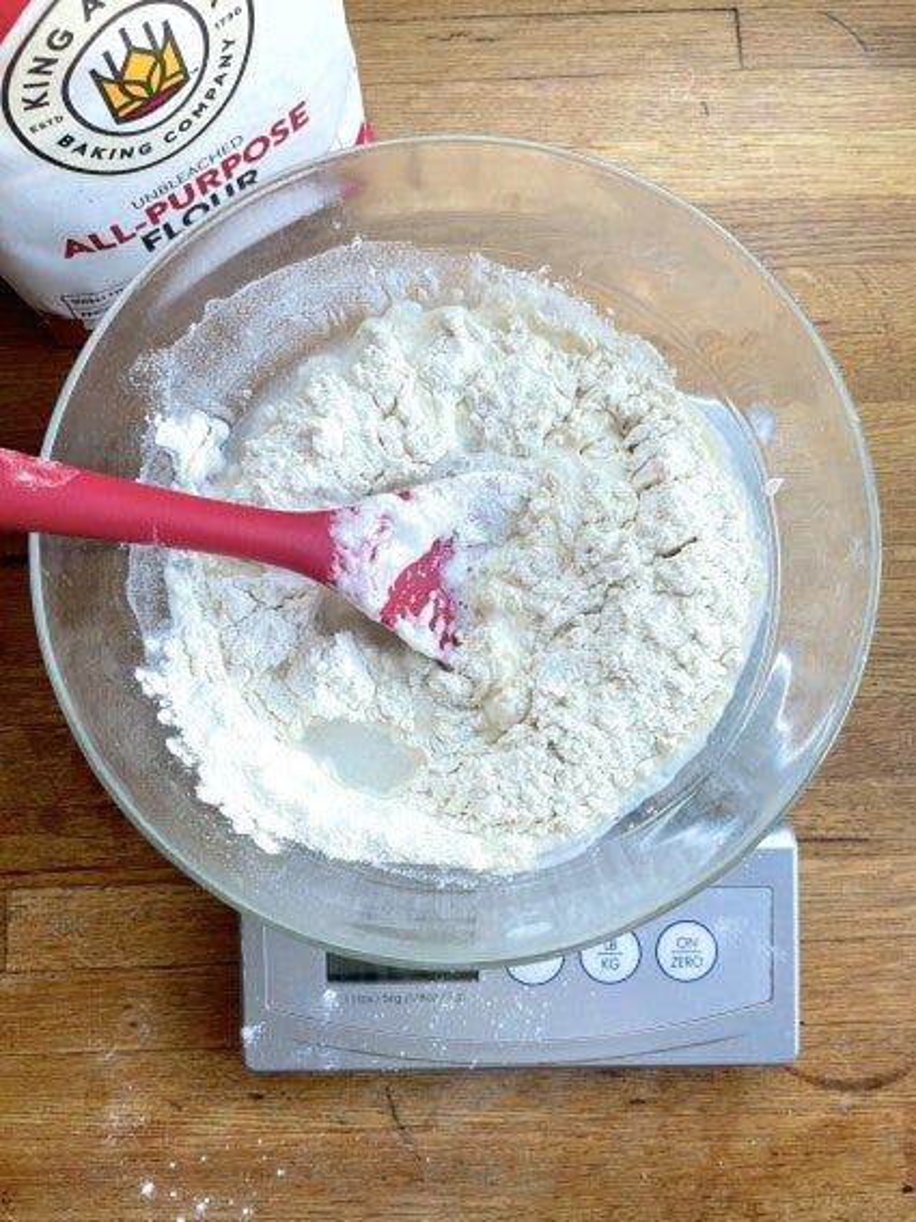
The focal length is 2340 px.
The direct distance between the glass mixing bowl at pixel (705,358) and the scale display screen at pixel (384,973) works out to 25 cm.
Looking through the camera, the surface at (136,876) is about 85 cm away.
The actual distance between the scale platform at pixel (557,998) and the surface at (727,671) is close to 13 cm.
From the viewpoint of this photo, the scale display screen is 83 cm away.
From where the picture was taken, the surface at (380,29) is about 88 cm away.
